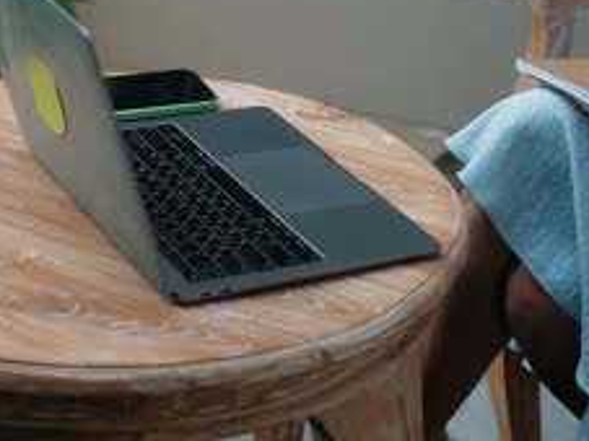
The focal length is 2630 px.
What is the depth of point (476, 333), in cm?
188.9
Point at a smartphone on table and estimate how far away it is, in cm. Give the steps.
Position in the image: (159, 94)
Edges: (110, 94), (214, 94)
Size in pixels = 214 - 110 = 104 px
Actual size ≈ 7.4 cm
Depth = focal length · actual size / size in pixels = 2630 · 7.4 / 104 = 187.1 cm
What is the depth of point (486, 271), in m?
1.877
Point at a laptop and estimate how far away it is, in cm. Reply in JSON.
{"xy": [180, 162], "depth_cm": 176.2}
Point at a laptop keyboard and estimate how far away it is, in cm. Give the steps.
Position in the image: (206, 211)
Edges: (123, 138), (276, 268)
Size in pixels = √((276 - 123)² + (268 - 138)²) = 201 px
Actual size ≈ 12.8 cm
Depth = focal length · actual size / size in pixels = 2630 · 12.8 / 201 = 167.5 cm
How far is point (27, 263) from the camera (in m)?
1.627
